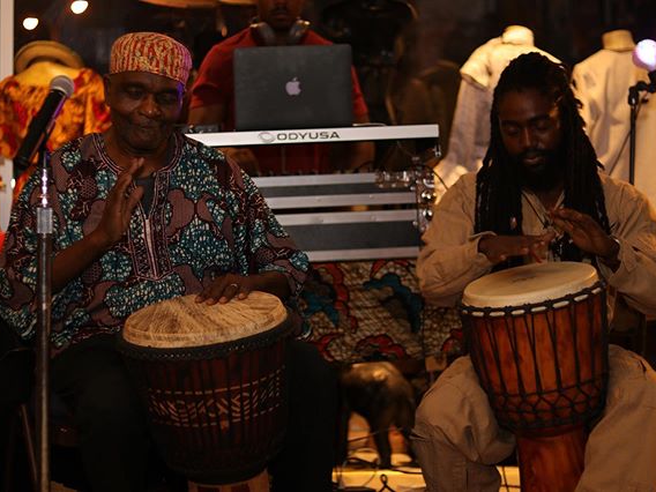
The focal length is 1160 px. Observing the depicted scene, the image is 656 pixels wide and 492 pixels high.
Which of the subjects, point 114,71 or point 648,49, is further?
point 648,49

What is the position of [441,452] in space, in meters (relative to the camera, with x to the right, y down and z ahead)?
(0.33, 0.60, 3.35)

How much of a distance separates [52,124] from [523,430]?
154 cm

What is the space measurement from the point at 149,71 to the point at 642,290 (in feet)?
5.14

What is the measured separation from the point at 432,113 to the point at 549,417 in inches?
151

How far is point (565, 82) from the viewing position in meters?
3.67

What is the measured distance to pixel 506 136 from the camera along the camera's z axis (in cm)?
357

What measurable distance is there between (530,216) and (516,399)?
72 cm

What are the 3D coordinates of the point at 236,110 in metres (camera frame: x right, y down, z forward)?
(-0.33, -0.49, 4.18)

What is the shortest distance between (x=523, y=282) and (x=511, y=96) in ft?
2.17

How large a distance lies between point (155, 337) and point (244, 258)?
0.71 m

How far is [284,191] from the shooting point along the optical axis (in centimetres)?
420

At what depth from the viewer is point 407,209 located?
4182 mm

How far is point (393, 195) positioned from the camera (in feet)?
13.6

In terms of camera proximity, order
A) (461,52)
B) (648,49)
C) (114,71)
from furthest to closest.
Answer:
(461,52)
(648,49)
(114,71)

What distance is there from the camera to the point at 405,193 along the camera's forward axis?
4136 millimetres

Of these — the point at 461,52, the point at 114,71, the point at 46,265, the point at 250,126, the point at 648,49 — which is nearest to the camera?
the point at 46,265

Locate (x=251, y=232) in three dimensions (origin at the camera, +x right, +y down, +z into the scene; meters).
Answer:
(-0.23, -0.04, 3.53)

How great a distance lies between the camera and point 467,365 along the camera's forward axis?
11.3 ft

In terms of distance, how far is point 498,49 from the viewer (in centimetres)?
594

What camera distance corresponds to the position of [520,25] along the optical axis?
21.7 ft

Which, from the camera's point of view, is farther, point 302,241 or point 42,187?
point 302,241

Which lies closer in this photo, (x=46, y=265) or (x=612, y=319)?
(x=46, y=265)
